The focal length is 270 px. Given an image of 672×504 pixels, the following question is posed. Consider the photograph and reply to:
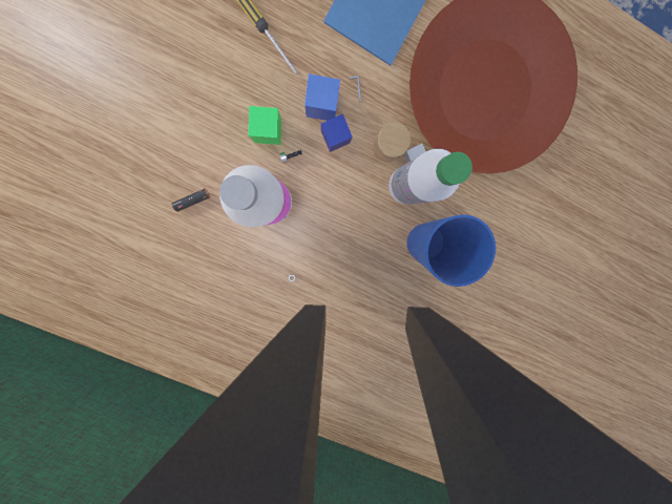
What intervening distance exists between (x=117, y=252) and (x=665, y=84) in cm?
85.2

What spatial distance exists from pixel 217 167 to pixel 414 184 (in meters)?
0.272

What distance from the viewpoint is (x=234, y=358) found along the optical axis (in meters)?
0.424

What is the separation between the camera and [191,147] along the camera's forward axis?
380 millimetres

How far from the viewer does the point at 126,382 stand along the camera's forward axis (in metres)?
0.464

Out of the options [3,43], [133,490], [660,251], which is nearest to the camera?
[133,490]

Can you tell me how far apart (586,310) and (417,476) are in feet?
1.512

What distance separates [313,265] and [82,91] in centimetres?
38.7

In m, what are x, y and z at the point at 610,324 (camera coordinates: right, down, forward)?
(0.463, 0.123, 0.457)

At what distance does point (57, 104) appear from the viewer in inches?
14.27

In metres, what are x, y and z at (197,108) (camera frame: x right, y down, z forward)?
(-0.190, -0.197, 0.374)

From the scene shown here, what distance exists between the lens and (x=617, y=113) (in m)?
0.411

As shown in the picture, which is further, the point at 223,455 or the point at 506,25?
the point at 506,25

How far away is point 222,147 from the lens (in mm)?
382

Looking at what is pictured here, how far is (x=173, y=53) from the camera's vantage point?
1.191 ft

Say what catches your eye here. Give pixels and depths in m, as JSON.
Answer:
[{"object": "cup", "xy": [454, 249], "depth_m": 0.388}, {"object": "bolt", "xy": [288, 155], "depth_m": 0.379}, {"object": "block", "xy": [321, 97], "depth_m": 0.344}, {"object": "bottle", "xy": [247, 194], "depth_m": 0.239}, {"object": "cylinder", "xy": [392, 142], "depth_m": 0.360}, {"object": "cube", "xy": [336, 132], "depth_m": 0.359}]

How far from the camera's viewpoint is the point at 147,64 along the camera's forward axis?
0.363 m

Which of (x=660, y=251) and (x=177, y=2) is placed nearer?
(x=177, y=2)
